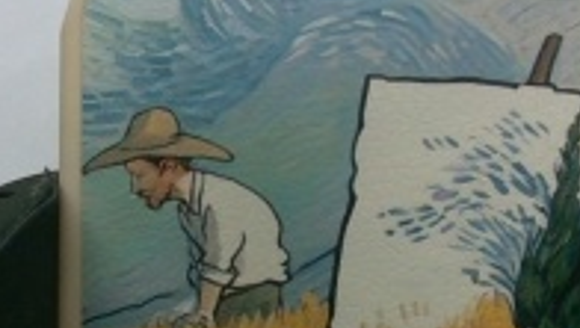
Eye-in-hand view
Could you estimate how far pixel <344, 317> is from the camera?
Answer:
approx. 3.1 in
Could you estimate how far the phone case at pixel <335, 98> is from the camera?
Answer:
approx. 3.2 in
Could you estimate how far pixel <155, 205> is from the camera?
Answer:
approx. 3.2 in
